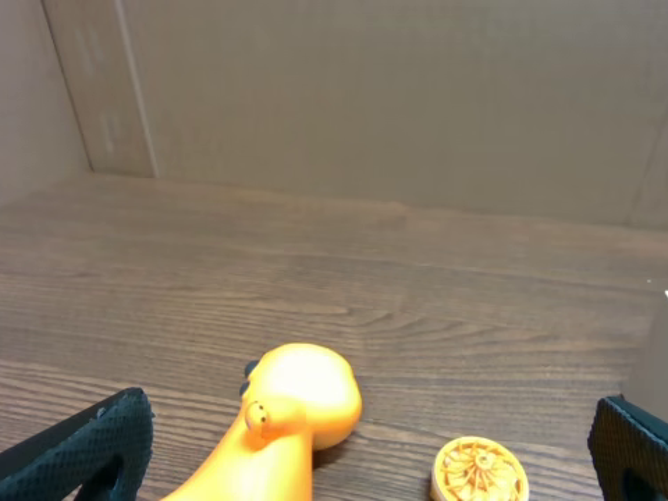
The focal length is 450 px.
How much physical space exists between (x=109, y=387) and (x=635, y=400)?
371 millimetres

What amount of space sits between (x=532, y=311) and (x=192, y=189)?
0.48 meters

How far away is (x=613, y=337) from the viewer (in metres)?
0.37

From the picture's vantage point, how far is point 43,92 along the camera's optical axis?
632mm

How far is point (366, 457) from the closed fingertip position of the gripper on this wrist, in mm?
205

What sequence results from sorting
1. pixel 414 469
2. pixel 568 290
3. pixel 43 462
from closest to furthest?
1. pixel 43 462
2. pixel 414 469
3. pixel 568 290

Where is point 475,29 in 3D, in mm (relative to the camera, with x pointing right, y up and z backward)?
(158, 246, -489)

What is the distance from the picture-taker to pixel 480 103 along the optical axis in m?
0.53

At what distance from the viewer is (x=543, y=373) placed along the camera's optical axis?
33.3cm

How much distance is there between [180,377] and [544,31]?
0.49 metres

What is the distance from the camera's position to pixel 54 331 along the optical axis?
39.2 cm

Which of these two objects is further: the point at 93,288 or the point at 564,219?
the point at 564,219

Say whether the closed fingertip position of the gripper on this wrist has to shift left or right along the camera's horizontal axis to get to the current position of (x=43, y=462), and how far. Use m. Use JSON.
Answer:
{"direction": "left", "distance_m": 0.050}

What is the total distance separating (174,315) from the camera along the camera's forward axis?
15.96 inches

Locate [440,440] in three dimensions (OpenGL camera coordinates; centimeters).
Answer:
(6.9, -12.3, -28.6)

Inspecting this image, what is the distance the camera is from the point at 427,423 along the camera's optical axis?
0.30 m

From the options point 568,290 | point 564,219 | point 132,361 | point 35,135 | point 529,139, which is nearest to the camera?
point 132,361

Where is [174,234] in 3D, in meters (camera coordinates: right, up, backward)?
(-0.182, 0.018, -0.540)

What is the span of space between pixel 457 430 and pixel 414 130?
38.2 centimetres

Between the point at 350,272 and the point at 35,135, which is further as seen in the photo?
the point at 35,135

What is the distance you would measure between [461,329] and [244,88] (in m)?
0.41

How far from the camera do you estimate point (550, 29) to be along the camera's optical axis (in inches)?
18.51

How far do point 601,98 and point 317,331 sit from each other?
1.364 ft

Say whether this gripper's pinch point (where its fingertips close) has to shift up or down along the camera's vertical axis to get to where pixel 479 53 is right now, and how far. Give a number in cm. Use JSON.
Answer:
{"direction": "up", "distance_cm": 25.8}

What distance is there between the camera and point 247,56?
1.855 ft

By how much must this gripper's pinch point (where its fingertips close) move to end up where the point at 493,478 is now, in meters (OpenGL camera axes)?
(0.078, -0.089, -0.140)

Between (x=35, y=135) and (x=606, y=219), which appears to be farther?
(x=35, y=135)
